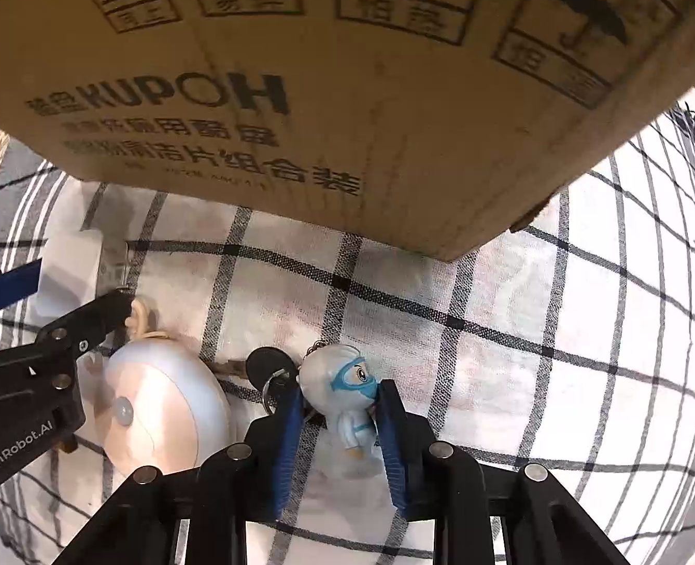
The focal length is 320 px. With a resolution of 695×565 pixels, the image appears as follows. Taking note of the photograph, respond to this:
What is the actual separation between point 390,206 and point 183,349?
9.3 centimetres

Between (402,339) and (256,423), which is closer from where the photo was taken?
(256,423)

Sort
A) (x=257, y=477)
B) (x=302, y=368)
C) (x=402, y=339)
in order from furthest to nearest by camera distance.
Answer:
(x=402, y=339) → (x=302, y=368) → (x=257, y=477)

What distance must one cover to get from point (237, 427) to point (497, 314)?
0.126 metres

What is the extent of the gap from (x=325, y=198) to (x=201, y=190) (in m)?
0.063

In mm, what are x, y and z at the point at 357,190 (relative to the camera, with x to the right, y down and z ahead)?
(3, -27, 90)

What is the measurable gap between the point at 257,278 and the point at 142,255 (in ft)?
0.215

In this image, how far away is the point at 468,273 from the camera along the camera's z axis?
0.448 ft

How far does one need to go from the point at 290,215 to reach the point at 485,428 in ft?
0.422

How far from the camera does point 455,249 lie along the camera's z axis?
11.5cm

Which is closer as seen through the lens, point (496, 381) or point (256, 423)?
point (256, 423)

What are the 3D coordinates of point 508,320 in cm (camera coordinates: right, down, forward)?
(7.4, 1.6, 13.3)

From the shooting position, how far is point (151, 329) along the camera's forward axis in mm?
131

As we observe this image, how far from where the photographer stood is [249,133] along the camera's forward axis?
7.1 centimetres

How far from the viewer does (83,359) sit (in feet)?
0.409

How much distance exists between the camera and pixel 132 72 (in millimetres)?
47

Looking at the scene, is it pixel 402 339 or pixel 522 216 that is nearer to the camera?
pixel 522 216

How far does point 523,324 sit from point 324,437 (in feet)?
0.340

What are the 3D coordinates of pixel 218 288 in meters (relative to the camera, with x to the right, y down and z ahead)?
(-0.057, 0.002, 0.135)

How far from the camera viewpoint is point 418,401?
0.126m

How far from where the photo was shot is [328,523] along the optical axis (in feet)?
0.376

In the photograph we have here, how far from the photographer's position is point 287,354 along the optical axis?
129 mm

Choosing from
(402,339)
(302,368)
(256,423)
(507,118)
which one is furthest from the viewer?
(402,339)
